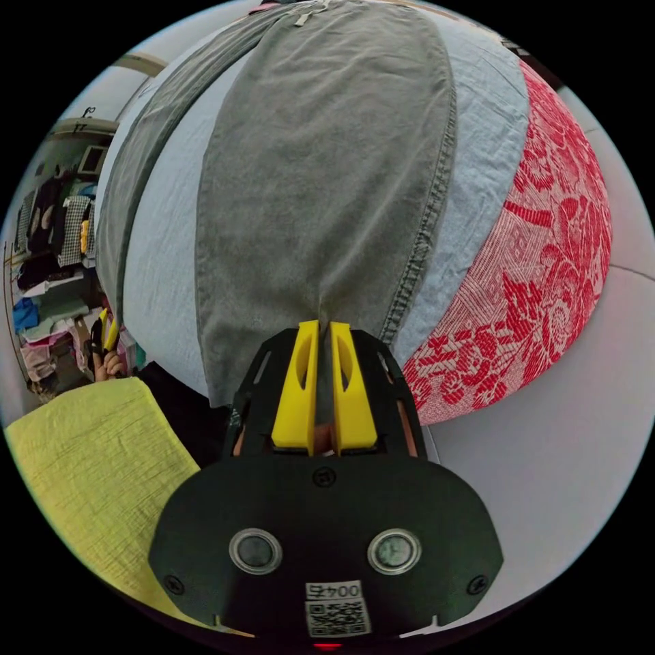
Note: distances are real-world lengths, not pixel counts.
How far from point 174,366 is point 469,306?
0.539 metres

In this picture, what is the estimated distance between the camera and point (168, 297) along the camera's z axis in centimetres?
27.5

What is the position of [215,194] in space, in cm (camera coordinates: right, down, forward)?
(-16.5, -20.3, 20.4)

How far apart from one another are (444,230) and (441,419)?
11.05 inches

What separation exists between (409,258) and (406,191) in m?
0.080

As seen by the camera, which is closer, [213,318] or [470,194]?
[470,194]

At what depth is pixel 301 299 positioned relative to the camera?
0.236m

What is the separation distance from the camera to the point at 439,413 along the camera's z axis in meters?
0.262

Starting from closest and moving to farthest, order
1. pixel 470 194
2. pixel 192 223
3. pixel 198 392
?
pixel 470 194 < pixel 192 223 < pixel 198 392

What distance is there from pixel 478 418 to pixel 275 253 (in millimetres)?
662

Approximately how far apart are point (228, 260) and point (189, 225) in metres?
0.111

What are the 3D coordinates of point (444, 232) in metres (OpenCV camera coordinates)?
(0.137, -0.120, 0.183)

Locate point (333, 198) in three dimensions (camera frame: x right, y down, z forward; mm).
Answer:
(6, -159, 193)

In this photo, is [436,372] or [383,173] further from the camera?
[436,372]

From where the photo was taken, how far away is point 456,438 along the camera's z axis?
47.6 cm

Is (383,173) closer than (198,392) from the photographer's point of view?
Yes

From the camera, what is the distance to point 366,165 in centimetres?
17.2

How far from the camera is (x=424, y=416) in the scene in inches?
10.51

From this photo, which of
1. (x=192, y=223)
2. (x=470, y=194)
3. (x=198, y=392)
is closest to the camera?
(x=470, y=194)

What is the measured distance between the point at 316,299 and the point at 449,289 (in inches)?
6.46

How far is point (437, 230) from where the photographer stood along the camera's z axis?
0.176 meters

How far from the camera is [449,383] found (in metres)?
0.246

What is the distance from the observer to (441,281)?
199 mm
